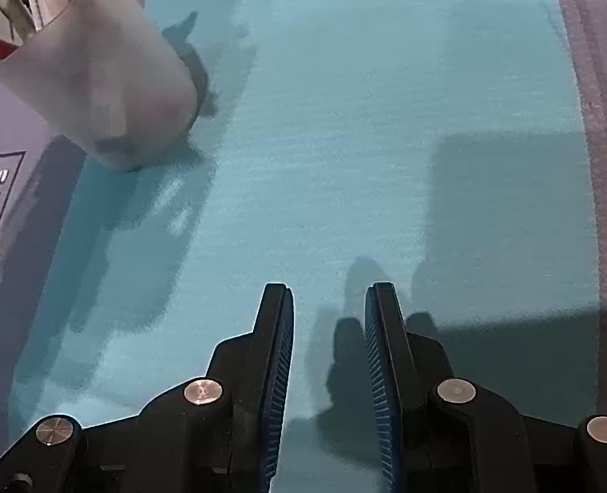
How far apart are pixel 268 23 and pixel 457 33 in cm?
10.1

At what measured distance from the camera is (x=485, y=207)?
0.564 feet

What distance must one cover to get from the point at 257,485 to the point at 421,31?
20.2cm

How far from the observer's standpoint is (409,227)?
0.589 ft

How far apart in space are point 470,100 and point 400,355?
13.4 cm

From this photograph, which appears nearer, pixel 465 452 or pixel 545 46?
pixel 465 452

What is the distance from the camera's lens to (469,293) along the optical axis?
16.4cm

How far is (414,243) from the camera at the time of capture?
177mm

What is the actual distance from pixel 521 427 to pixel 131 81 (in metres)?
0.193

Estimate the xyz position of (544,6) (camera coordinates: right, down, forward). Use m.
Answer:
(0.113, -0.109, 0.190)

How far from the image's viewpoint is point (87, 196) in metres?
0.243

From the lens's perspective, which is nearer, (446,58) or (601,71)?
(601,71)

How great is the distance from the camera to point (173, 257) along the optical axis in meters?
0.210

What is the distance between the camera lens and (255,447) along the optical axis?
7.6cm

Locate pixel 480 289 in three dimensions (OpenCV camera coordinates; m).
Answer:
(0.061, 0.016, 0.163)

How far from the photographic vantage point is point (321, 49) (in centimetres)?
22.4

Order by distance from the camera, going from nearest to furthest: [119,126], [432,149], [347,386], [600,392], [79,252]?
[600,392] → [347,386] → [432,149] → [119,126] → [79,252]

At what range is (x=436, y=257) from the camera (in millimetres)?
172

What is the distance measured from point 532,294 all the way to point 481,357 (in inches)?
1.10

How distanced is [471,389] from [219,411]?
44 millimetres

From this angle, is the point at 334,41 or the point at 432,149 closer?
the point at 432,149

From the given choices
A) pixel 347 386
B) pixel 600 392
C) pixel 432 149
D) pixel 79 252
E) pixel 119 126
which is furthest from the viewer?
pixel 79 252

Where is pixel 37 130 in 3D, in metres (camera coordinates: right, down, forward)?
(-0.174, -0.069, 0.280)
